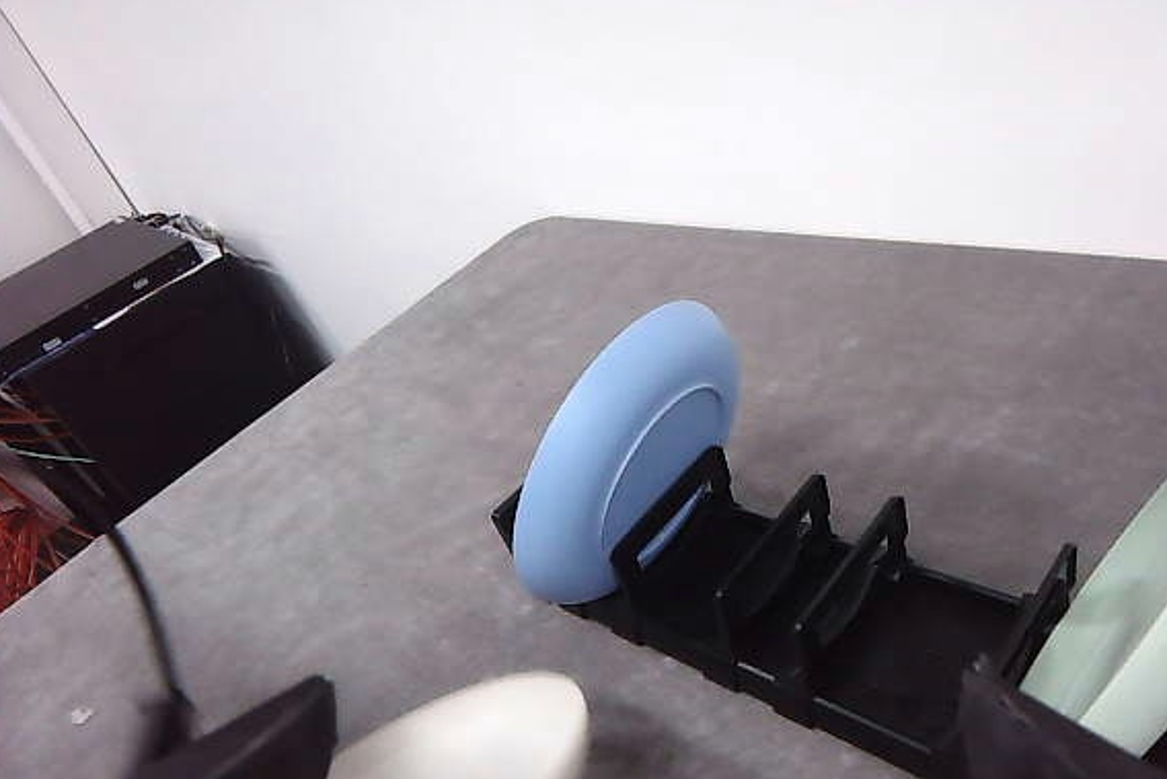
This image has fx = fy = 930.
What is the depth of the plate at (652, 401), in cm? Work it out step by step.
Actual size ~ 18.4 cm
Edge pixels: (524, 581), (718, 321)
Apparent size = sqrt((718 - 524)**2 + (581 - 321)**2) = 324 px
Depth = focal length * actual size / apparent size = 930 * 18.4 / 324 = 52.8 cm
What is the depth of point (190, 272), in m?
1.660
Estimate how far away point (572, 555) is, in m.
0.509
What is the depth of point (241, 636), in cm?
70.4
